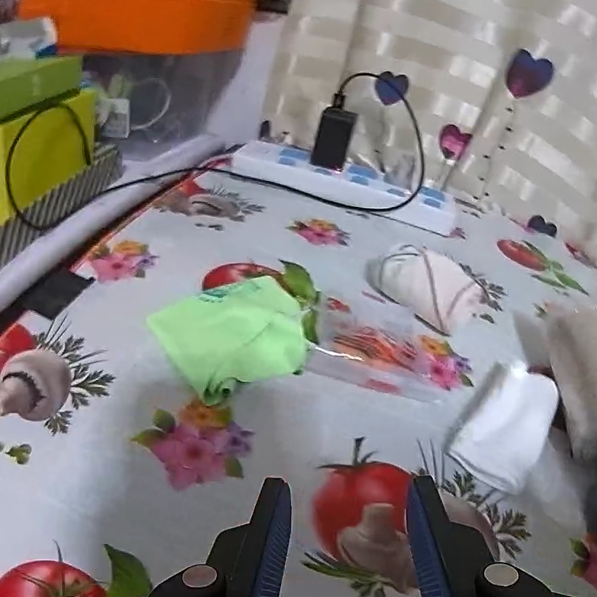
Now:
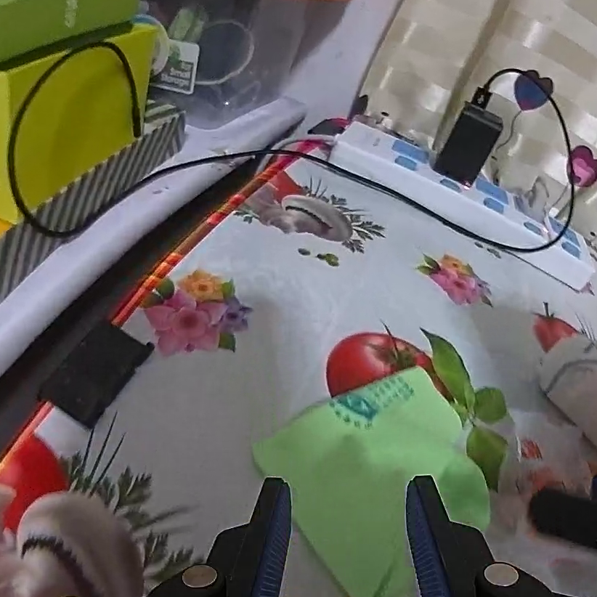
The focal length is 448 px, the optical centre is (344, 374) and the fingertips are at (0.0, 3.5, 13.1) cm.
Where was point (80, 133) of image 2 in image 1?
[48, 165]
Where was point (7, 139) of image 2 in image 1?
[4, 166]
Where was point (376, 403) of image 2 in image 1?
[228, 291]
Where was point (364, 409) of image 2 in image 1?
[218, 294]
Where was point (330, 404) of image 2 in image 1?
[197, 294]
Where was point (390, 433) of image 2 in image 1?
[234, 305]
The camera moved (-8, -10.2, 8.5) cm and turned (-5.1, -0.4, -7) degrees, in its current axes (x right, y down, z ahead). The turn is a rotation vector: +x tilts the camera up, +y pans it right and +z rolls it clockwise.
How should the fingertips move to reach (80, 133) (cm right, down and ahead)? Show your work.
In image 1: (48, 165)
Lens distortion: too large to triangulate
Estimated depth ≈ 21.2 cm
Right of the camera ≈ -16.4 cm
Down from the camera ≈ -15.0 cm
Offset = (right, down, depth) - fingertips = (-16.4, -15.0, 21.2) - (0.0, 3.5, 13.1) = (-16.4, -18.5, 8.1) cm
Between the fingers? no
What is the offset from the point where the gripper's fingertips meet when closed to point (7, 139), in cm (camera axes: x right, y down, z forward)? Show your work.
In image 1: (4, 166)
Lens distortion: too large to triangulate
Estimated depth ≈ 15.8 cm
Right of the camera ≈ -17.5 cm
Down from the camera ≈ -12.2 cm
Offset = (right, down, depth) - fingertips = (-17.5, -12.2, 15.8) - (0.0, 3.5, 13.1) = (-17.5, -15.7, 2.7) cm
Between the fingers? no
